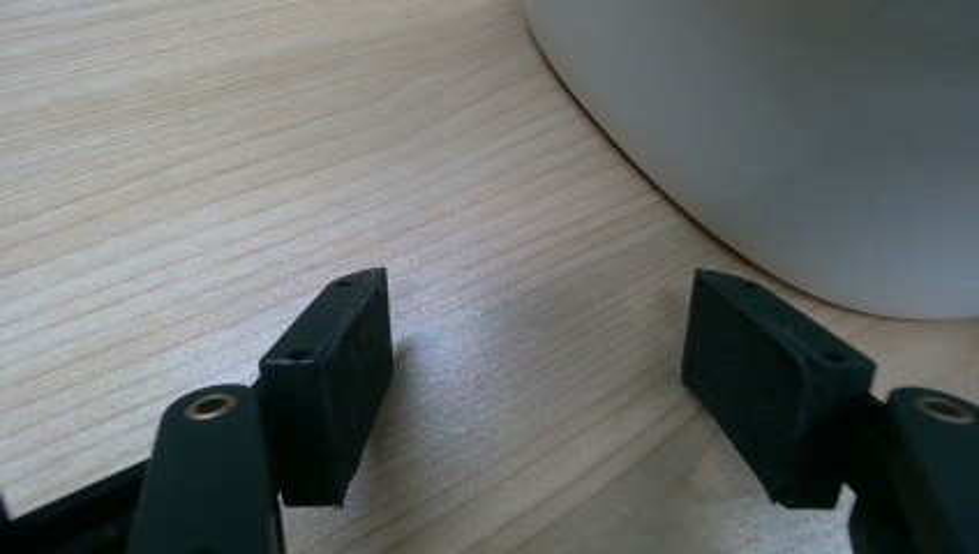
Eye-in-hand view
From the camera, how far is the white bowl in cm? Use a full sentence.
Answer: In camera coordinates, the white bowl has a depth of 8.5 centimetres.
